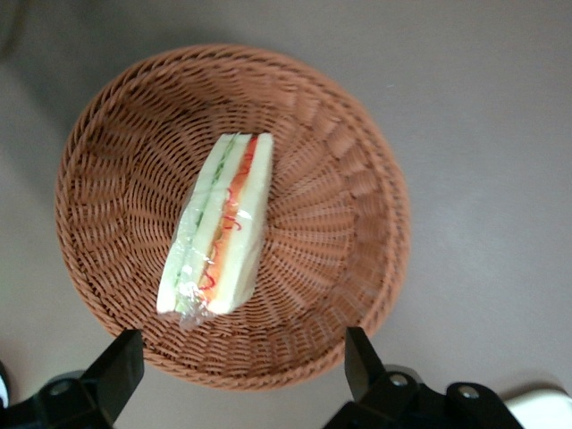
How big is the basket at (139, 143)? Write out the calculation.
True span ≈ 28.5 cm
Edge pixels: (56, 217), (408, 217)
Span in pixels = 408 - 56 = 352 px
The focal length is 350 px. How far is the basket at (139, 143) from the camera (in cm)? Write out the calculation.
Depth = focal length * true span / span in pixels = 350 * 28.5 / 352 = 28.3 cm
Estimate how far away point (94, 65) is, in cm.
30.7
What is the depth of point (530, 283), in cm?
32.4
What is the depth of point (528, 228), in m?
0.311
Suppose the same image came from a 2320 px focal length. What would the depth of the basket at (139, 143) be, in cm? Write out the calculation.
Depth = focal length * true span / span in pixels = 2320 * 28.5 / 352 = 187.8 cm
